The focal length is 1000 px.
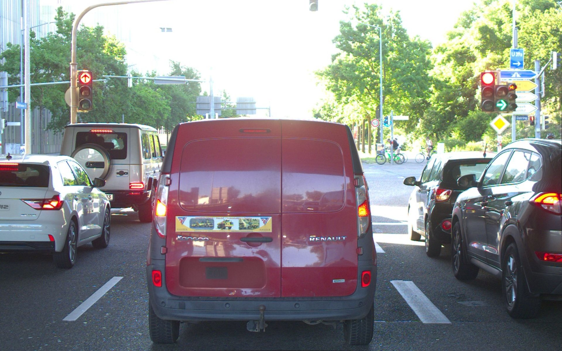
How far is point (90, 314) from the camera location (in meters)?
9.30

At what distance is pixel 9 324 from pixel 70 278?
3150 millimetres

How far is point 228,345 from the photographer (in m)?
7.50

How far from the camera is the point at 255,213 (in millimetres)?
7287

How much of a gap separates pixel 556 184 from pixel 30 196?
250 inches

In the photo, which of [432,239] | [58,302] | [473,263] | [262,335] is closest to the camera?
[262,335]

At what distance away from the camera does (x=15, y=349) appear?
7.67 m

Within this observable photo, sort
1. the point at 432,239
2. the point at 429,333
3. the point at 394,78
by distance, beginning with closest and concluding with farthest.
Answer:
the point at 429,333
the point at 432,239
the point at 394,78

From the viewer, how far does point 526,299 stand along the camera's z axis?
28.5 feet

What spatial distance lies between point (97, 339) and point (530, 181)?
4474 millimetres

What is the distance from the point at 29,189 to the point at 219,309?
5.54 m

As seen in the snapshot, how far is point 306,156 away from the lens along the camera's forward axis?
7317mm

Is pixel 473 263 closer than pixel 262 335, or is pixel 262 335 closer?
pixel 262 335

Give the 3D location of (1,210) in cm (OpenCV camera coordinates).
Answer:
(-332, 46, 1199)

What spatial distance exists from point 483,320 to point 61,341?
379 centimetres

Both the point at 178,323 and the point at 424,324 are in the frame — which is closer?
the point at 178,323

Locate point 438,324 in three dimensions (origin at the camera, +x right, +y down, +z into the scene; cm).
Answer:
(143, 136, 900)

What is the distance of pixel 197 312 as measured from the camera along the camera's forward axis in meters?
7.25

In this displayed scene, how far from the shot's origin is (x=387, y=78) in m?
75.4

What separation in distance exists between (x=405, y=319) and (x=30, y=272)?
515 centimetres

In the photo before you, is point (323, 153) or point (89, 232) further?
point (89, 232)

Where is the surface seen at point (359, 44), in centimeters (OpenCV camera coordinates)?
(604, -959, 7587)

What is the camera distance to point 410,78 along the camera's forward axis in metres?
71.7
